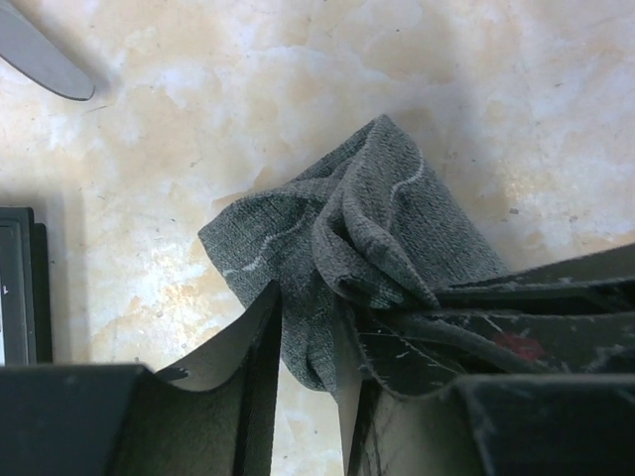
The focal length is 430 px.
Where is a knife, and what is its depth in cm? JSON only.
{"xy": [21, 49], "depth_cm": 16.9}
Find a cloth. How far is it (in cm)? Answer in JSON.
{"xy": [360, 233], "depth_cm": 11.3}
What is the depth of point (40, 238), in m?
0.180
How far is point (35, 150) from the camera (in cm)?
18.4
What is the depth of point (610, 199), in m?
0.161
